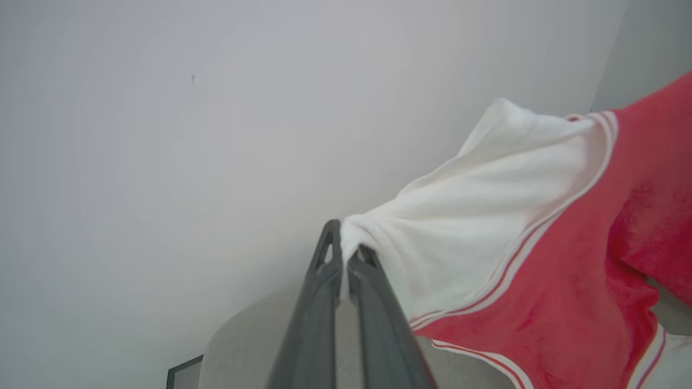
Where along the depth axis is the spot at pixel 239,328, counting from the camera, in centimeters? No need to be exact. 44
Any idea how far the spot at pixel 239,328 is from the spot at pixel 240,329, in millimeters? 4
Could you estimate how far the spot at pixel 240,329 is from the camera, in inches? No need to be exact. 17
